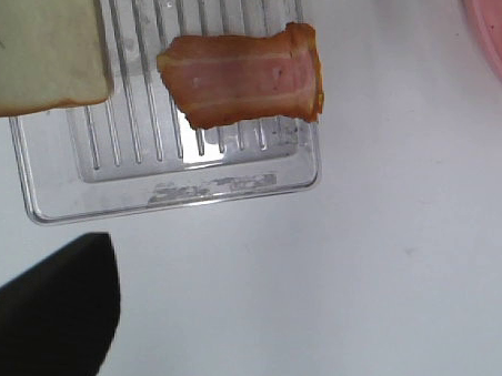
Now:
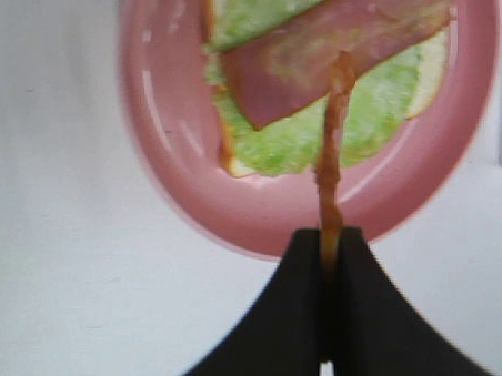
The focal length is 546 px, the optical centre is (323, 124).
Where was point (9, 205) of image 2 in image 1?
[367, 86]
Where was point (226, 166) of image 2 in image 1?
out of view
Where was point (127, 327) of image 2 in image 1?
[447, 208]
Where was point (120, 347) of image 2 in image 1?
[441, 226]
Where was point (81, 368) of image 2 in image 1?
[410, 239]
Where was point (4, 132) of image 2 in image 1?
[368, 25]
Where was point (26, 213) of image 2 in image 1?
[378, 94]
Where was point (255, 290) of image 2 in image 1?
out of view
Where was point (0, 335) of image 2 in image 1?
[353, 196]
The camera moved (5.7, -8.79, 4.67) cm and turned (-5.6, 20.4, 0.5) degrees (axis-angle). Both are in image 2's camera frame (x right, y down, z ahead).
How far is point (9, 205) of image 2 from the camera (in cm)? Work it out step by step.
In image 1: (367, 86)
Lens distortion: small
Without the rotation = (367, 86) rotated by (5.6, -20.4, -0.5) degrees = (167, 29)
Shift in y = 29 - 205 = -176 px
Pixels from centre = 29 - 124 = -95 px
Depth = (focal length * move down - pixels from centre * move ahead) / shift = (546 * (-8.79) - (-95) * 4.67) / (-176) = (-4799.34 - (-443.65)) / (-176) = -4355.69 / (-176) = 24.7 cm
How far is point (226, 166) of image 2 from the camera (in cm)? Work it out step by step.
In image 1: out of view, so can't triangulate
Estimated depth ~ 26.9 cm
